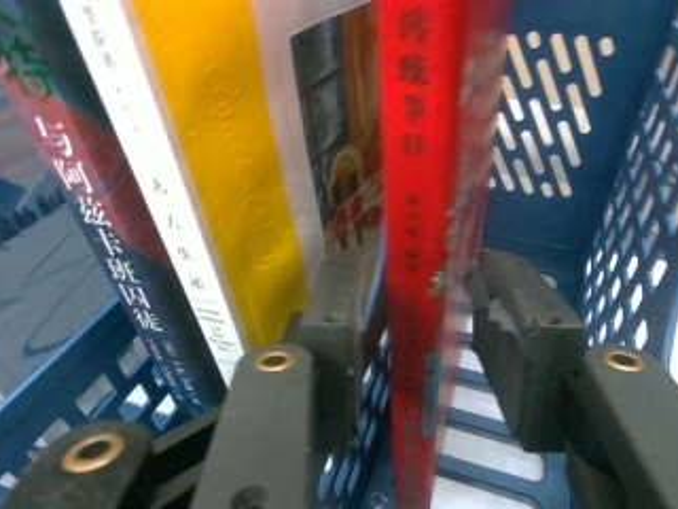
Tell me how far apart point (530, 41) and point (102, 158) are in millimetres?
194

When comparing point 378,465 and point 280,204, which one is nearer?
point 280,204

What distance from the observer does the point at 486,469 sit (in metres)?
0.189

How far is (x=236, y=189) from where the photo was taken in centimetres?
13.0

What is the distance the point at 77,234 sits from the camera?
195 mm

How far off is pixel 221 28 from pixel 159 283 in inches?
2.79

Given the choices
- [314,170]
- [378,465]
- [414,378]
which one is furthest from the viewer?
[378,465]

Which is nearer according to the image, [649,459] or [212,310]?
[649,459]

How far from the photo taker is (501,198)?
0.268m

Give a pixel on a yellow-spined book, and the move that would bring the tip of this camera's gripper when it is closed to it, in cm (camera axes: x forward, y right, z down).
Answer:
(217, 160), offset (1.0, -5.0, -3.1)

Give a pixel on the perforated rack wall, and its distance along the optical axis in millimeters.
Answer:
[659, 160], 156 millimeters

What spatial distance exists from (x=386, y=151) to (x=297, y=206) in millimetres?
95

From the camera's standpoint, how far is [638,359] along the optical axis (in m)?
0.065

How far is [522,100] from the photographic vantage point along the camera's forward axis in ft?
0.754

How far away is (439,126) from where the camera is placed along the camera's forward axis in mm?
63

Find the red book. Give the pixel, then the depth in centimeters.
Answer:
(429, 213), 6.7 centimeters

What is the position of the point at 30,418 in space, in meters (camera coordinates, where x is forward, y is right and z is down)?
(0.137, -0.087, 0.046)

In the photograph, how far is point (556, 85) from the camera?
0.219m

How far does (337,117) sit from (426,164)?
4.64 inches

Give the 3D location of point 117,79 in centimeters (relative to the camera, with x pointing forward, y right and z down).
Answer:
(10.0, -4.6, -3.7)
